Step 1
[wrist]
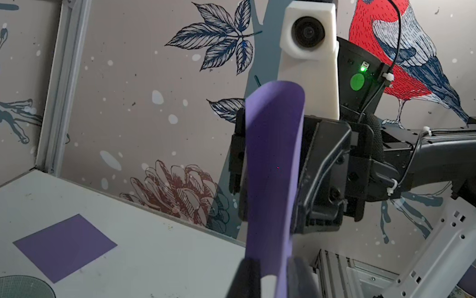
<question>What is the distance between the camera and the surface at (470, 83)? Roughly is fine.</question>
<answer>about 63 centimetres</answer>
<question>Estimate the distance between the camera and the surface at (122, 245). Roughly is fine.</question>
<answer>about 68 centimetres</answer>
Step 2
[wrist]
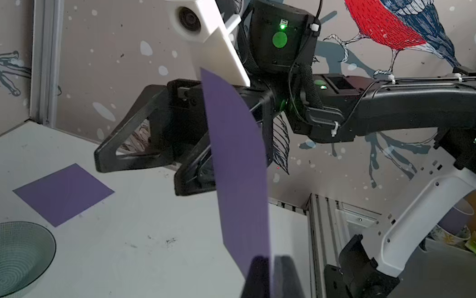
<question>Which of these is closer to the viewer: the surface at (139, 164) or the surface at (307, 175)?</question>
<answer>the surface at (139, 164)</answer>
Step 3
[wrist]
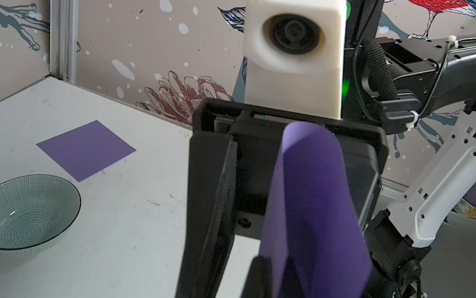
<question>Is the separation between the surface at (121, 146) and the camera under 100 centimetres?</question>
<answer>yep</answer>
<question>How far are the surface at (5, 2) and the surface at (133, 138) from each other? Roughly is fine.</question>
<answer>about 36 centimetres</answer>
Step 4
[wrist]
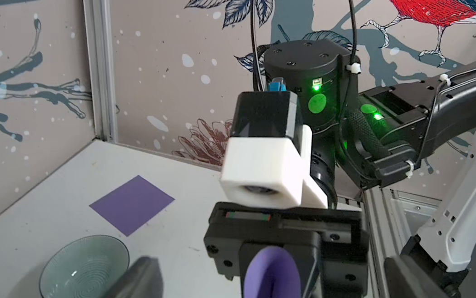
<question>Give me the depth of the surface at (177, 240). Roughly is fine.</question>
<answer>about 64 centimetres</answer>
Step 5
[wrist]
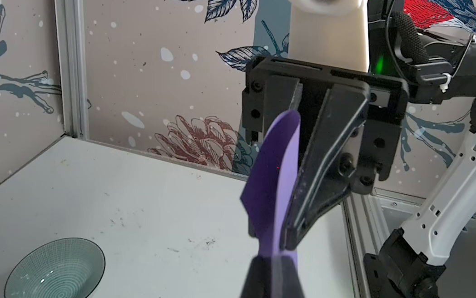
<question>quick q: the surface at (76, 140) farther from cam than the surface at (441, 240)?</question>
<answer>yep</answer>
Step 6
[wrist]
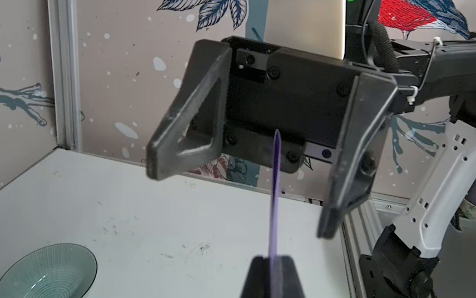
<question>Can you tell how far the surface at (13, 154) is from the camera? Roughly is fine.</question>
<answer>about 77 centimetres</answer>
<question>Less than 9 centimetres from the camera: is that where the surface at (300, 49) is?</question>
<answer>nope</answer>
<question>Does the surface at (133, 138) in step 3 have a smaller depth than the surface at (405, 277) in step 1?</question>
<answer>nope</answer>
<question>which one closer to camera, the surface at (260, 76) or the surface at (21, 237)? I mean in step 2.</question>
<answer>the surface at (260, 76)</answer>
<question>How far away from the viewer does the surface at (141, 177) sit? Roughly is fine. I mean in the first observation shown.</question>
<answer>about 85 centimetres</answer>
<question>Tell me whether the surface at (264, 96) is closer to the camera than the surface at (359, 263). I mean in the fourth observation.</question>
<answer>yep</answer>
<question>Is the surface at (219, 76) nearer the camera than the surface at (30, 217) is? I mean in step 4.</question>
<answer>nope</answer>
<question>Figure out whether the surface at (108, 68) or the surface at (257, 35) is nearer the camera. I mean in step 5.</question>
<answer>the surface at (257, 35)</answer>
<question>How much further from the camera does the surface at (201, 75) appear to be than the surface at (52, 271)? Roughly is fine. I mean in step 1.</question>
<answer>about 14 centimetres</answer>
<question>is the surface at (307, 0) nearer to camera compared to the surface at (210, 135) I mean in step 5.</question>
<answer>yep</answer>
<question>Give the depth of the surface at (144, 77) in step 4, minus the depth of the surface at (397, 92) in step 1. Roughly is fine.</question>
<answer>15 centimetres</answer>
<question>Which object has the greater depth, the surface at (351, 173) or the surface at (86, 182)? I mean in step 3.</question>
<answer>the surface at (86, 182)</answer>
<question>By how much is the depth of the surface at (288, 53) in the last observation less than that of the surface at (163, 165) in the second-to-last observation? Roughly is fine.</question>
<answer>63 centimetres</answer>
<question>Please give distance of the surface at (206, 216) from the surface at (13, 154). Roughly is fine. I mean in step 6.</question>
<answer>about 45 centimetres</answer>
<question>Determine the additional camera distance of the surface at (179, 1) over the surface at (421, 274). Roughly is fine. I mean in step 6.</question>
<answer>about 21 centimetres</answer>
